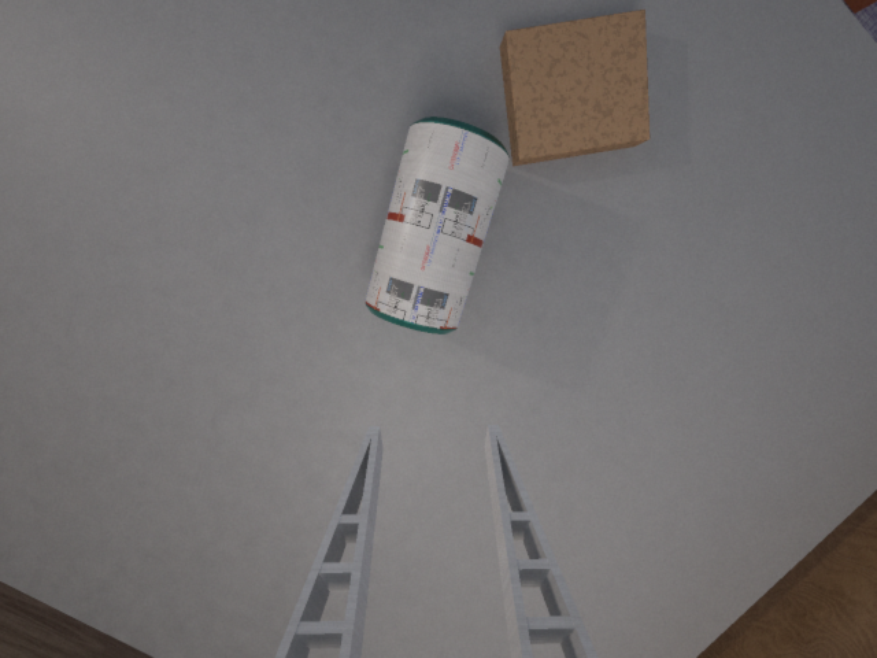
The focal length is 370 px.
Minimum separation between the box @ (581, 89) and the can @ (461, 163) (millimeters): 13 mm
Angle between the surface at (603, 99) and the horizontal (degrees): 0 deg
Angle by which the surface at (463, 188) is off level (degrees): 15 deg
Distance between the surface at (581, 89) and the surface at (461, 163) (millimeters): 111 mm
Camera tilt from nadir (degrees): 12 deg
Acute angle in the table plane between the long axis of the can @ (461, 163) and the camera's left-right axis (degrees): 74 deg
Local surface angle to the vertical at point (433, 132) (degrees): 59 deg
